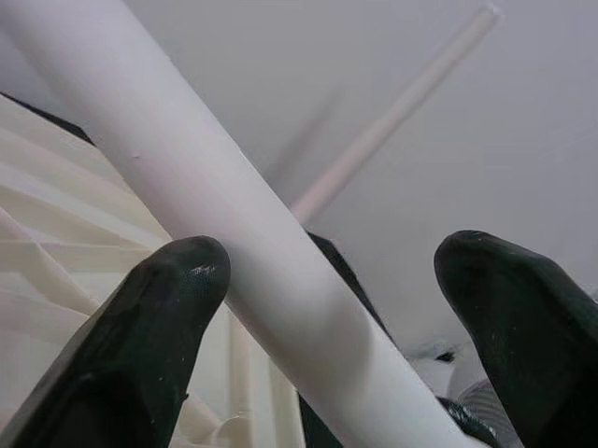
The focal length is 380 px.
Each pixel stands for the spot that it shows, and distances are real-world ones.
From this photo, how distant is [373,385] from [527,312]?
0.138 ft

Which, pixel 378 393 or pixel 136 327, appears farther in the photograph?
pixel 378 393

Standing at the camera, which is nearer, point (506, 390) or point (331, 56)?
point (506, 390)

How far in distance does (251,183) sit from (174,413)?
61mm

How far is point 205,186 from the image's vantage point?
10.2 centimetres

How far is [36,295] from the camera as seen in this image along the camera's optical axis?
0.232m

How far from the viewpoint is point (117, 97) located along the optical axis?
0.339 feet

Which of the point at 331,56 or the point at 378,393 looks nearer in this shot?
the point at 378,393

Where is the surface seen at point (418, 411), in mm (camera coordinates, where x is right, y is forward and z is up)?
(29, 95, -47)

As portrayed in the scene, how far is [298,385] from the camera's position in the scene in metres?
0.100

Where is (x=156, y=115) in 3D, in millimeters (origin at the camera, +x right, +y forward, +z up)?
(-40, 104, 30)

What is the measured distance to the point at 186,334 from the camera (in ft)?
0.232

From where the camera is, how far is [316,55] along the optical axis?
0.467 metres

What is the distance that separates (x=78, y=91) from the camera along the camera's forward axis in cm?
10.5

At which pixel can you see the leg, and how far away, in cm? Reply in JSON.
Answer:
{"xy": [233, 252], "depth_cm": 10.0}

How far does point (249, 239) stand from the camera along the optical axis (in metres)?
0.099

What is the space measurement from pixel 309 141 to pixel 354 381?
1.541ft
